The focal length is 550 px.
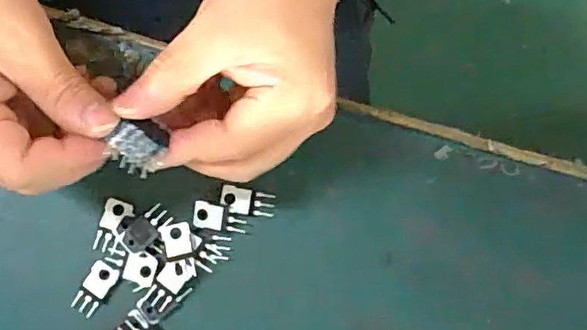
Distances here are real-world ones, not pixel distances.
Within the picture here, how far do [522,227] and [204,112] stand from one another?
0.196m

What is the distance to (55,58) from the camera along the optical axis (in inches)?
9.39

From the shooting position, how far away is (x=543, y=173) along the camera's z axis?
0.333 metres

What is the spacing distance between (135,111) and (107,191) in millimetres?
95

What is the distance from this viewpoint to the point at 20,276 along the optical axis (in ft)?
1.026

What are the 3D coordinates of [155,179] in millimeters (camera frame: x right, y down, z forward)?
(-80, 9, 318)

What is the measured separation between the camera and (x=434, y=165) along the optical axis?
330 millimetres

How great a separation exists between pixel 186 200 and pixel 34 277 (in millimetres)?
97

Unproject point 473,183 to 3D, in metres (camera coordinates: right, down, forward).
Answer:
(0.104, 0.010, 0.331)

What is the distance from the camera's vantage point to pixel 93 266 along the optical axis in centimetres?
31.3

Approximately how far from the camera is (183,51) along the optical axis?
9.70 inches

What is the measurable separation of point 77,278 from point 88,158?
0.104m

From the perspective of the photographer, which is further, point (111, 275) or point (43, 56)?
point (111, 275)

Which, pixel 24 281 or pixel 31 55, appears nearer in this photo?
pixel 31 55

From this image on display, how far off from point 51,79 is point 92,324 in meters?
0.149

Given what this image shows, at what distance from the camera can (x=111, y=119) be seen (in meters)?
0.244

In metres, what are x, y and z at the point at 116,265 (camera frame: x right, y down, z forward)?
(-0.100, 0.057, 0.312)

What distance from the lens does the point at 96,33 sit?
1.083ft

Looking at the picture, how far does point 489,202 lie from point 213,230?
0.526 ft

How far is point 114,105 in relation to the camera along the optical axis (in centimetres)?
24.3

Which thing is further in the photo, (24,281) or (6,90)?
(24,281)
